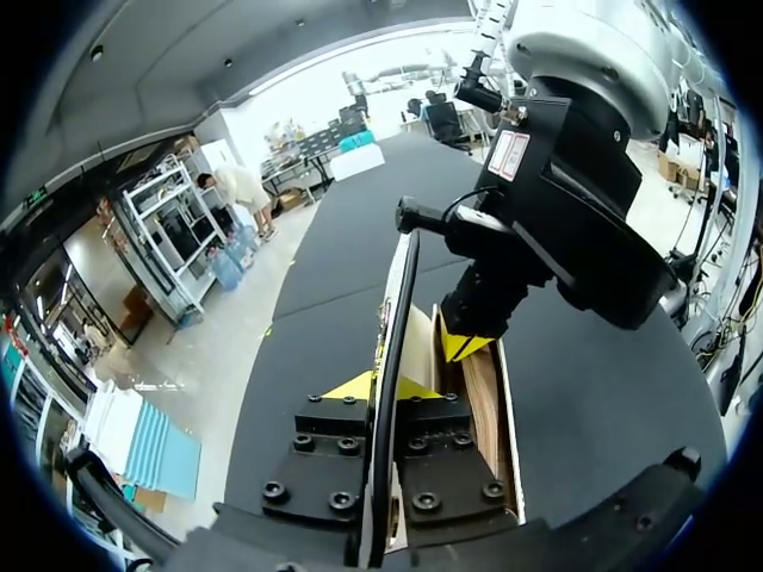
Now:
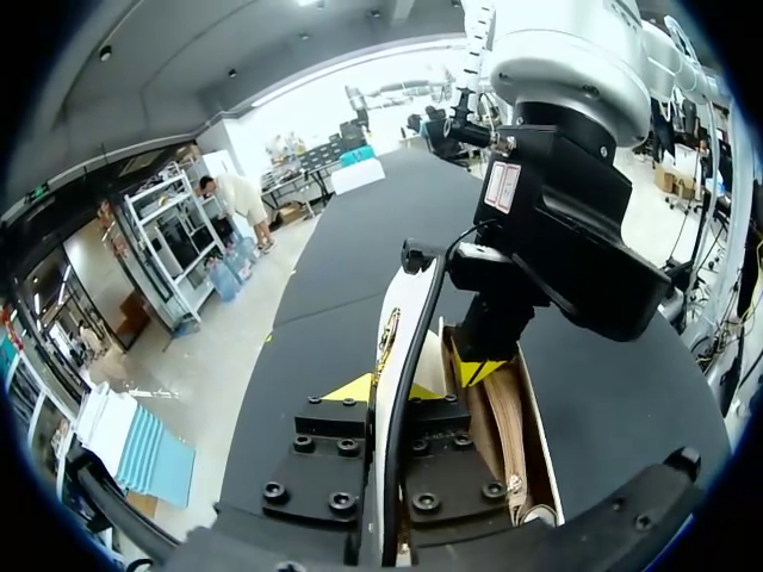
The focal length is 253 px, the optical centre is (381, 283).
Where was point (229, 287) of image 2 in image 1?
[231, 276]
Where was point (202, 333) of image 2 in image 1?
[205, 323]
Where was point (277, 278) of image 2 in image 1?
[278, 266]
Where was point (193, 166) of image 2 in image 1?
[191, 157]
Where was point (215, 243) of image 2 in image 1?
[215, 233]
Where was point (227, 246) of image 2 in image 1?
[227, 235]
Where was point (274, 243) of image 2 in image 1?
[275, 230]
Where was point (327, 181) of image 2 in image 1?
[327, 167]
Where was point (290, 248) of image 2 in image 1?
[291, 235]
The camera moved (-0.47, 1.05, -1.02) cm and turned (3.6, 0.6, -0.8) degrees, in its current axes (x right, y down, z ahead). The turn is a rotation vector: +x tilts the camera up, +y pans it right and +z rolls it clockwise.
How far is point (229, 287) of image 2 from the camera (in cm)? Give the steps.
Match in image 1: (231, 276)
Lens distortion: too large to triangulate
Depth by eye ≈ 279.6 cm
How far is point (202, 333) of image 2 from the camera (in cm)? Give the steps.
Match in image 1: (205, 323)
Lens distortion: too large to triangulate
Depth by eye ≈ 238.7 cm
